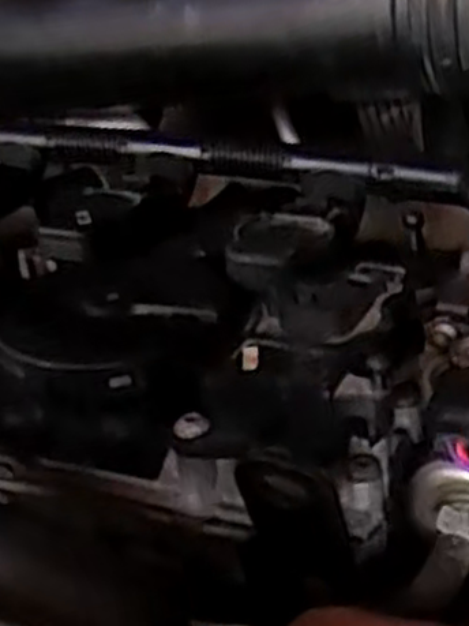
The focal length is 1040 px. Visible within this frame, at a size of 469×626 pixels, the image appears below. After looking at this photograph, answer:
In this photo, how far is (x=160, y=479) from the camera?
1.289ft

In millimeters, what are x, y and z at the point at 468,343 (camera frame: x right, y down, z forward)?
(87, 11, 380)

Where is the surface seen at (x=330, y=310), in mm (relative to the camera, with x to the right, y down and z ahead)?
(36, -1, 379)

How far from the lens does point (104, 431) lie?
38.4cm

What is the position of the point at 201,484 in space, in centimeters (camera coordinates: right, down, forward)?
(-1.2, 6.3, 37.9)

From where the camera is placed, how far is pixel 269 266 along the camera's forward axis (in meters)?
0.413

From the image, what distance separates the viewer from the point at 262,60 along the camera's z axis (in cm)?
53.7

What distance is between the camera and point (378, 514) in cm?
37.1

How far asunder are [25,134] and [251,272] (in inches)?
7.63

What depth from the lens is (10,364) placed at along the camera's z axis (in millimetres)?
374

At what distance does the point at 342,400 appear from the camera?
34.8cm

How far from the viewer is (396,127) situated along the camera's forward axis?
54.0 centimetres

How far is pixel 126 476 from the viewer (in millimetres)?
395
